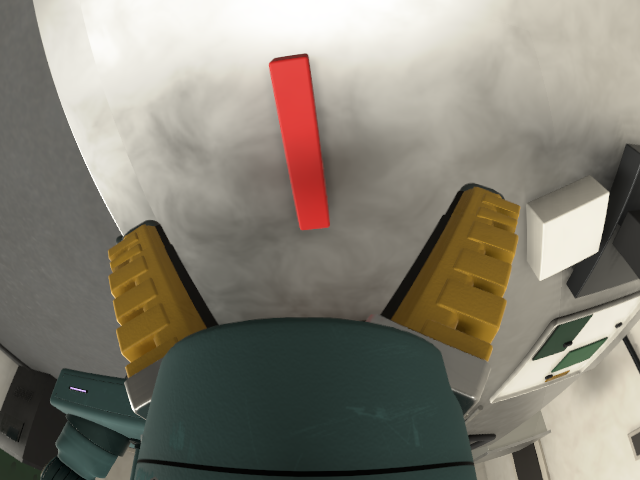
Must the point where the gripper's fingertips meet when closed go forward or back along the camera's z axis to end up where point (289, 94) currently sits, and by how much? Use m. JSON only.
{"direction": "forward", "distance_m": 0.057}

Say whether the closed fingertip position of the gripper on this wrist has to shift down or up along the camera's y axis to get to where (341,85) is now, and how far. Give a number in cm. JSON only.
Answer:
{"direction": "up", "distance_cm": 10.2}

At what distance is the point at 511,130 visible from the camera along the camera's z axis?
0.210 metres

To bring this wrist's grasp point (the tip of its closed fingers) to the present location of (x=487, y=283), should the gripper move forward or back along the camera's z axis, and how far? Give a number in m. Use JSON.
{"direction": "back", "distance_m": 0.051}

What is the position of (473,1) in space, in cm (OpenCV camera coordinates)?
(10.4, -16.2, 14.8)

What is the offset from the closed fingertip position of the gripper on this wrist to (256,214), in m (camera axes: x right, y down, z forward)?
(-0.050, -0.019, 0.144)

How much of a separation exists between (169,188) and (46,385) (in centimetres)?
486.9

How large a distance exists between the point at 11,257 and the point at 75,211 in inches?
40.82

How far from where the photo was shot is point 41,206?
1200 millimetres

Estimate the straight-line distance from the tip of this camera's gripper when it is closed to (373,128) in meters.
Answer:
0.132

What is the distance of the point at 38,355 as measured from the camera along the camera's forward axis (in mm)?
2503

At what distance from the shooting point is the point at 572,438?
258.5 centimetres

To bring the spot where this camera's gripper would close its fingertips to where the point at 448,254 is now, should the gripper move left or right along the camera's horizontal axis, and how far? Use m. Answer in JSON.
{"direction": "right", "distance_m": 0.038}

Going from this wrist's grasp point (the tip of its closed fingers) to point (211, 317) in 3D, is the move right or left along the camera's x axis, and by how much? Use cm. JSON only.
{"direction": "left", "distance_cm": 2.3}

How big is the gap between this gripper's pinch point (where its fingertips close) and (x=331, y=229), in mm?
157

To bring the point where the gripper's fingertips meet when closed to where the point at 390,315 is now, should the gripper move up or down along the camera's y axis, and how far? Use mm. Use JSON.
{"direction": "down", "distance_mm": 20}

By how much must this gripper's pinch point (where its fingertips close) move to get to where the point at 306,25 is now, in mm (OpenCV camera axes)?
(-4, -135, 48)

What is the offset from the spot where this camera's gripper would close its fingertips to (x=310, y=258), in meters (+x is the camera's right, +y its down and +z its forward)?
(-0.004, 0.021, 0.179)

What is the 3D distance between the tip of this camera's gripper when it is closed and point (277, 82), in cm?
10.8

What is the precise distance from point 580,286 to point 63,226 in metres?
2.023
